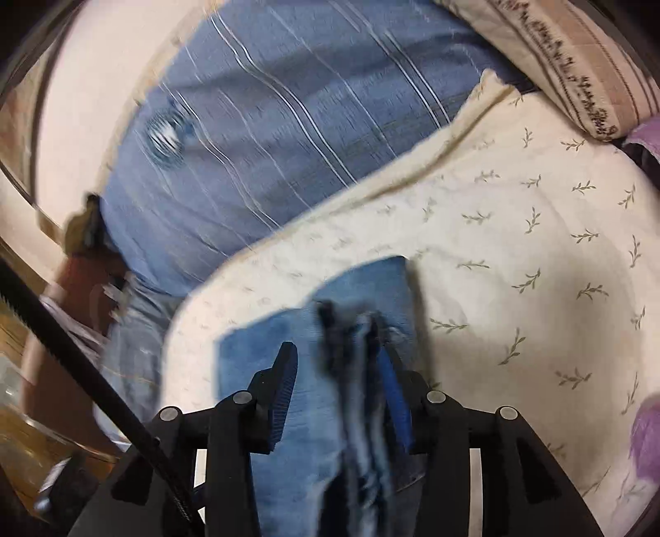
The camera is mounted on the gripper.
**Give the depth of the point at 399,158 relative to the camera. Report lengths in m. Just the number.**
0.294

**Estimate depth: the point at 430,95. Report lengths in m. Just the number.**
0.227

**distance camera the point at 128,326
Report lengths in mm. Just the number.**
574

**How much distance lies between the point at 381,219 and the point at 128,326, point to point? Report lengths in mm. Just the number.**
762

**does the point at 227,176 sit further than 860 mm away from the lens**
No

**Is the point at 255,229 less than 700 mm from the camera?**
Yes

